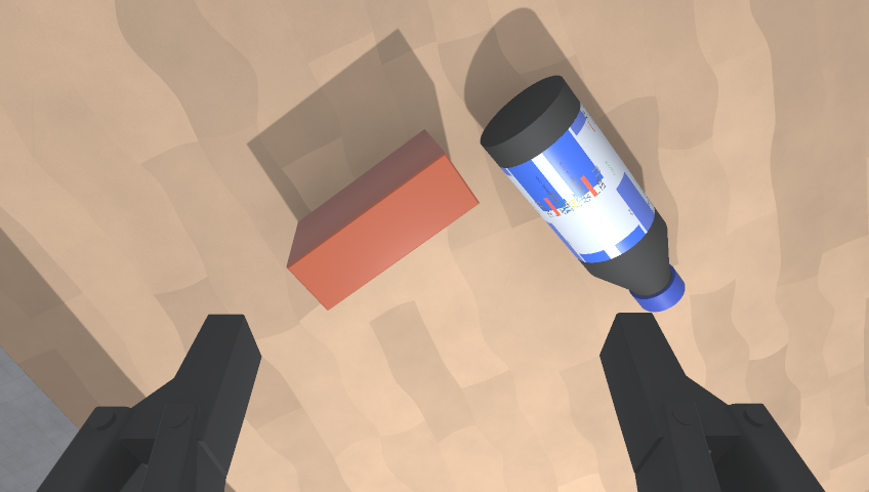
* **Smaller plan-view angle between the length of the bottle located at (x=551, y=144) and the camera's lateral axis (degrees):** 49 deg
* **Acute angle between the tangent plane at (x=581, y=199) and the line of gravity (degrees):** 75 deg
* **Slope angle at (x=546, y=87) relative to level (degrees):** 90 deg
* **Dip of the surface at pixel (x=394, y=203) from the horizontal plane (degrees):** 0 deg
